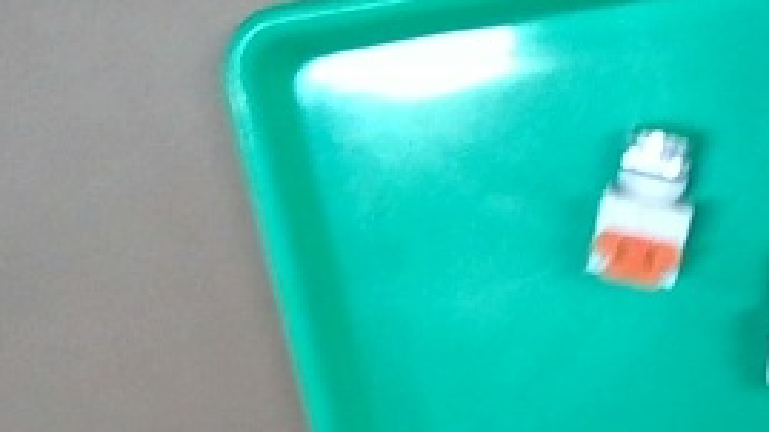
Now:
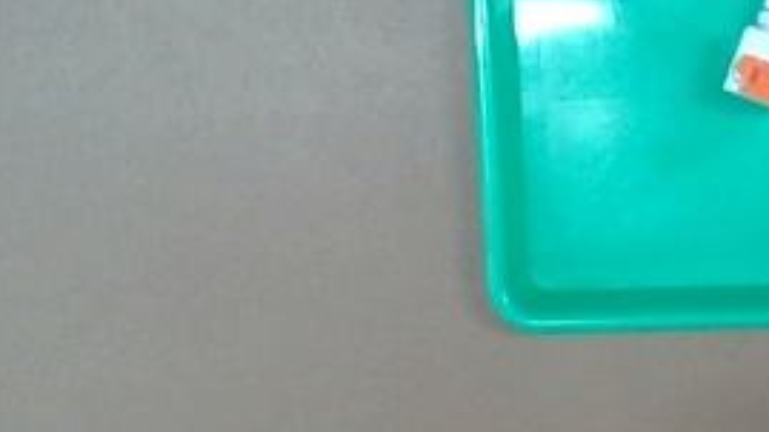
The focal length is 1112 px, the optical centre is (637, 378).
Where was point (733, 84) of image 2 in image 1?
[596, 266]
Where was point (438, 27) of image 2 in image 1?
[229, 225]
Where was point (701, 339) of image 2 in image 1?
out of view
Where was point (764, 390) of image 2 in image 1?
out of view
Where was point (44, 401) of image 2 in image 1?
out of view
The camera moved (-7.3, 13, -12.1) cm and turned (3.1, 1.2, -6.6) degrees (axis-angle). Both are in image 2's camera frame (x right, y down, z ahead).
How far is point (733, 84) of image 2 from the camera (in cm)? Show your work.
In image 1: (596, 266)
Lens distortion: small
With the camera's turn undone = (596, 266) rotated by (-3.1, -1.2, 6.6) degrees = (583, 321)
Disparity in y = 321 - 84 = 237 px
Pixels from centre = 321 - 378 = -57 px
Depth = (focal length × move down - pixels from centre × move ahead) / disparity = (1112 × 13 - (-57) × (-12.1)) / 237 = (14456 - 689.7) / 237 = 13766.3 / 237 = 58.1 cm
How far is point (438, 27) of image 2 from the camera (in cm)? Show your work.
In image 1: (229, 225)
Lens distortion: small
With the camera's turn undone = (229, 225) rotated by (-3.1, -1.2, 6.6) degrees = (222, 238)
Disparity in x = 222 - 438 = -216 px
Pixels from centre = 222 - 637 = -415 px
Depth = (focal length × move right - pixels from centre × move ahead) / disparity = (1112 × (-7.3) - (-415) × (-12.1)) / (-216) = (-8117.6 - 5021.5) / (-216) = -13139.1 / (-216) = 60.8 cm
